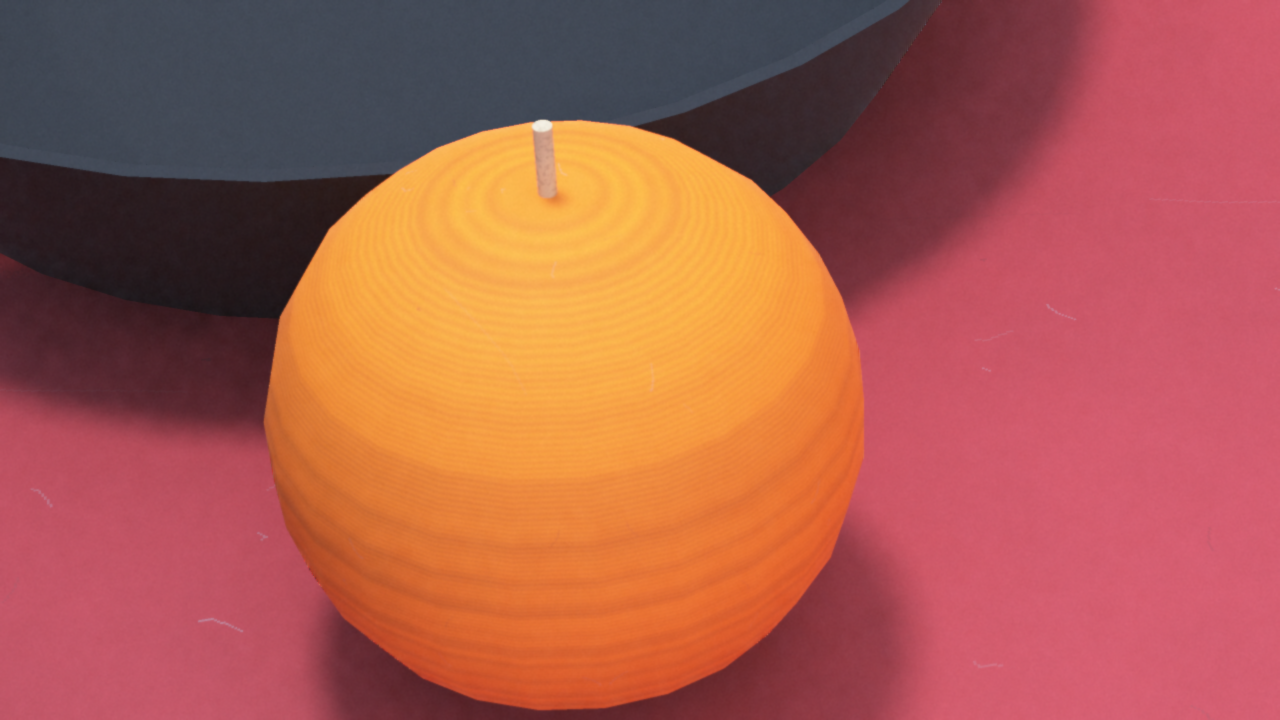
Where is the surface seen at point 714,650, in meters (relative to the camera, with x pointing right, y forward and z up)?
(0.010, 0.376, -0.037)

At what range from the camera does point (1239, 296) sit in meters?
0.46

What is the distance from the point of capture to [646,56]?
0.52 m

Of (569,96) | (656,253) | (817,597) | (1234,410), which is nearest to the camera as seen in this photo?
(656,253)

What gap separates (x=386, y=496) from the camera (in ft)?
1.18

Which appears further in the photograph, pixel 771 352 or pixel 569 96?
pixel 569 96

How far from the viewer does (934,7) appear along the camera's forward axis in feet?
1.59

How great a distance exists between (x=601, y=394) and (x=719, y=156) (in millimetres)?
108

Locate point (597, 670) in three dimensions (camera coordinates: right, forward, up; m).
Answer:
(-0.005, 0.370, -0.039)

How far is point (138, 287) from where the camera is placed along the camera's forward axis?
1.541 feet

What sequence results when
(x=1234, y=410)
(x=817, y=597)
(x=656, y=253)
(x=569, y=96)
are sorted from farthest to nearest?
1. (x=569, y=96)
2. (x=1234, y=410)
3. (x=817, y=597)
4. (x=656, y=253)

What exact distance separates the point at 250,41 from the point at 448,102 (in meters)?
0.04

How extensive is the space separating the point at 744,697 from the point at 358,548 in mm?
65

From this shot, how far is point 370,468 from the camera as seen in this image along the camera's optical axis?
1.186 ft

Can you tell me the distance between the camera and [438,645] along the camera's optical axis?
37.0 cm

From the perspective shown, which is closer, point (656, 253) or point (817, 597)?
point (656, 253)

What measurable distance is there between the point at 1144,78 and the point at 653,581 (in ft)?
0.62

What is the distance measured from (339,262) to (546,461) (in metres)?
0.04

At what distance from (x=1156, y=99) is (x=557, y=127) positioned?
0.16 m

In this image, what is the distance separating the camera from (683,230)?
1.204ft

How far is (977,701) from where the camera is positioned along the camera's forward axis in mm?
399

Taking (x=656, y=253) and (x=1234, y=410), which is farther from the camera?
(x=1234, y=410)

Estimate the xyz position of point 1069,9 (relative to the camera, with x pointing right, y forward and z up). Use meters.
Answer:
(0.077, 0.530, 0.063)
